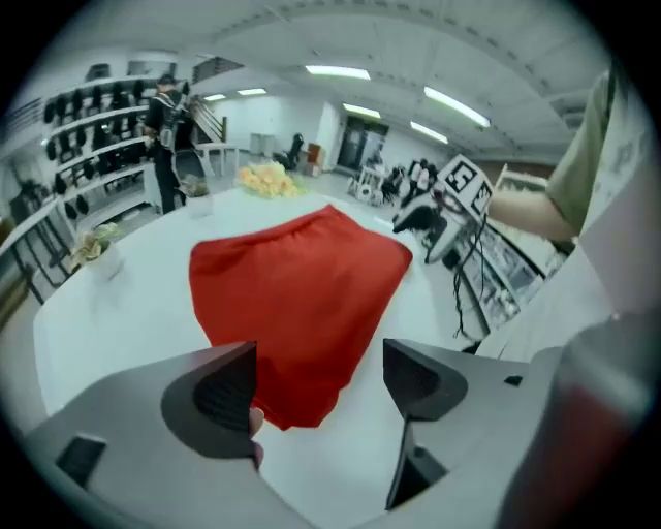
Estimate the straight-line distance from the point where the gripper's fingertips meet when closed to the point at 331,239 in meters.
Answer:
0.19

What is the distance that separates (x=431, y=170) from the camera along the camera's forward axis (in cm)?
345.1

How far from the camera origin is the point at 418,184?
3.75 m

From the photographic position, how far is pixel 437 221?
0.27 m

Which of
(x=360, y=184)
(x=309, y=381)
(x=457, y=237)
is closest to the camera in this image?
(x=309, y=381)

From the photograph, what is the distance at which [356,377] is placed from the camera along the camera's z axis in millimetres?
138

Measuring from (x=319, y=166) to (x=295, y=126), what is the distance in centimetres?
156.9

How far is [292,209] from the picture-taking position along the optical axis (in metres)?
0.41

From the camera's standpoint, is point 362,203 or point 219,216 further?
point 362,203

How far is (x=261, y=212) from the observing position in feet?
1.18

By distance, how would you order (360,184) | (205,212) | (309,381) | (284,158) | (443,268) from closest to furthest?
(309,381), (205,212), (443,268), (284,158), (360,184)

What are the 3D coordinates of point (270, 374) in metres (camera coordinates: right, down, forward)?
(-0.051, 0.099, 0.119)

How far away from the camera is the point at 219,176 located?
284.6 cm

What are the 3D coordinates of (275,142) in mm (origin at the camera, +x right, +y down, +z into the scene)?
(-1786, -4234, 4407)

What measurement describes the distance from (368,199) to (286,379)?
4.00 m

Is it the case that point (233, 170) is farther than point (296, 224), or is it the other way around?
point (233, 170)

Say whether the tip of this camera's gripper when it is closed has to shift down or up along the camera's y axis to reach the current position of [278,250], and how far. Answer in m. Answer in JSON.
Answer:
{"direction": "up", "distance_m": 0.076}

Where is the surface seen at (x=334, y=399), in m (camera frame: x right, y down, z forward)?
(0.006, 0.123, 0.117)

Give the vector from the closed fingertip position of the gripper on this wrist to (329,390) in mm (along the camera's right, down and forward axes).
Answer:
(-5, 63, 12)

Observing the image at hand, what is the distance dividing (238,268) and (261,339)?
0.10m

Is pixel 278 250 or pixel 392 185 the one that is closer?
pixel 278 250

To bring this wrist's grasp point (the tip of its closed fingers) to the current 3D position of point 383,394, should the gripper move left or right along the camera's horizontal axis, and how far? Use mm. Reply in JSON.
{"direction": "right", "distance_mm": 49}

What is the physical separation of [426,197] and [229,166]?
4.77 m

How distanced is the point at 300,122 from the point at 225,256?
5902 millimetres

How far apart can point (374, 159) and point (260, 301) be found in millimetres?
5024

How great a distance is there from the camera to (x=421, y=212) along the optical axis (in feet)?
0.95

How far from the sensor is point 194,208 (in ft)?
0.85
